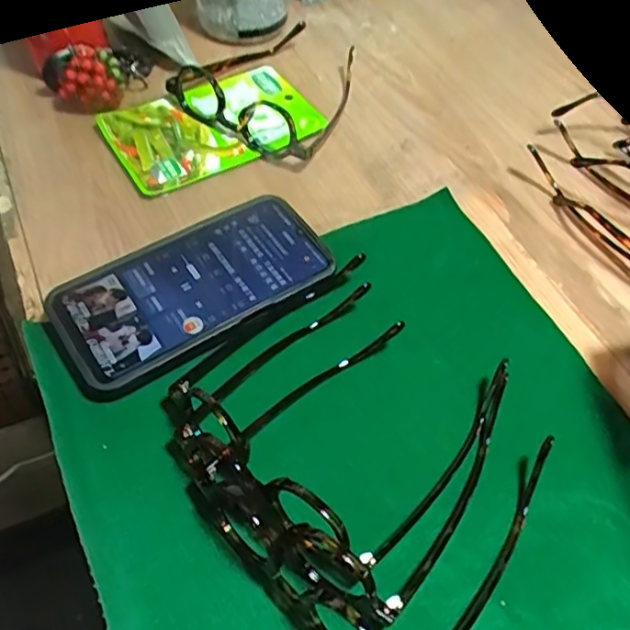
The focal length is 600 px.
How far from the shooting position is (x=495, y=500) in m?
0.31

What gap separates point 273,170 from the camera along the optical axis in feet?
1.50

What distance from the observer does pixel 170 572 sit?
28.2 centimetres

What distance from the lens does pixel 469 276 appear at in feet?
1.29

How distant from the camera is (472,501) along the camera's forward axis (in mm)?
305

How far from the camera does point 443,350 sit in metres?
0.36

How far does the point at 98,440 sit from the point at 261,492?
0.309ft

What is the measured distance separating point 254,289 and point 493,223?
18.6 cm

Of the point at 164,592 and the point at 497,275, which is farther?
the point at 497,275

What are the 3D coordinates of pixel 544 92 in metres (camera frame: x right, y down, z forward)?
(0.204, -0.199, 0.532)

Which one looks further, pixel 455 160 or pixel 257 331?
pixel 455 160

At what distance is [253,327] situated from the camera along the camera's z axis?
36.1 centimetres

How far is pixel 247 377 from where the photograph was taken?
1.110ft

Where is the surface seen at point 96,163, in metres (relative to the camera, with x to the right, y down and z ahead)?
(-0.162, -0.112, 0.443)

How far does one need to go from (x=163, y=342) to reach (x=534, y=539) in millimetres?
223

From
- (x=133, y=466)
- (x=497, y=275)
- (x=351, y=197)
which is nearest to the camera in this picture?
(x=133, y=466)

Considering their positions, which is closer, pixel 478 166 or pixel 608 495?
pixel 608 495

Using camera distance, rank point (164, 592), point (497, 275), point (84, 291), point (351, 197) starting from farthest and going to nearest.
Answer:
point (351, 197) > point (497, 275) > point (84, 291) > point (164, 592)

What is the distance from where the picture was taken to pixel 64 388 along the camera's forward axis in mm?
324

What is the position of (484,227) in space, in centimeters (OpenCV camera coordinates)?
(12.1, -6.3, 42.8)

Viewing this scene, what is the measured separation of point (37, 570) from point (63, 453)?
835 mm

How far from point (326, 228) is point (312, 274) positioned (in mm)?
60
